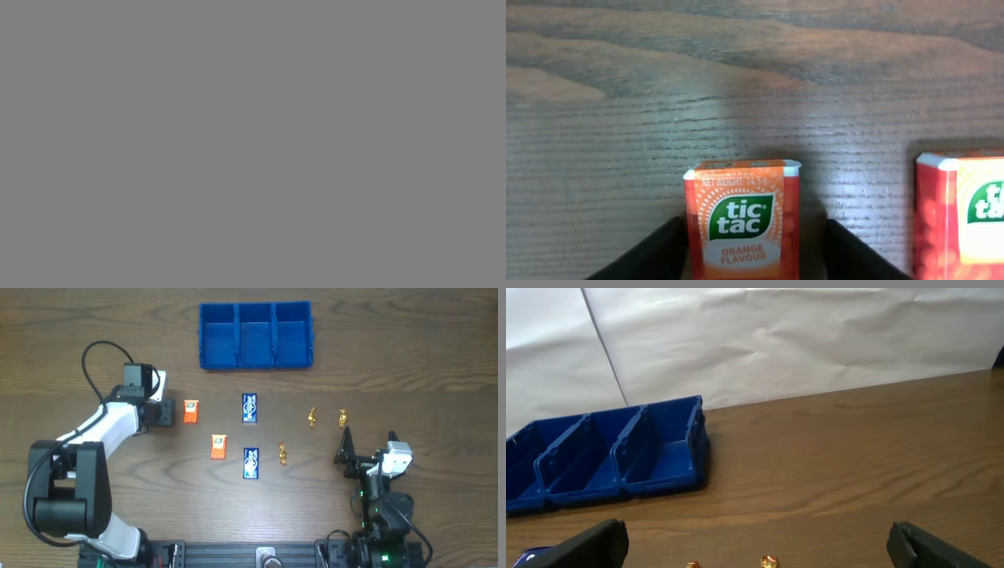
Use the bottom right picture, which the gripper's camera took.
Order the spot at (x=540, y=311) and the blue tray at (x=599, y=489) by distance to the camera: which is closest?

Pretty sure it's the blue tray at (x=599, y=489).

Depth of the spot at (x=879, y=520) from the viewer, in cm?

Roughly 29.9 cm from the viewpoint.

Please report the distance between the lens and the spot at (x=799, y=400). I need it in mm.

601 mm.

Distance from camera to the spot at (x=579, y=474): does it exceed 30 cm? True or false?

True

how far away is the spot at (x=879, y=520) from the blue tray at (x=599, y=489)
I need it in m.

Close to 0.347 m.

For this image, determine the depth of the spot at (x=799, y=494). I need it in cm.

About 35.2 cm.

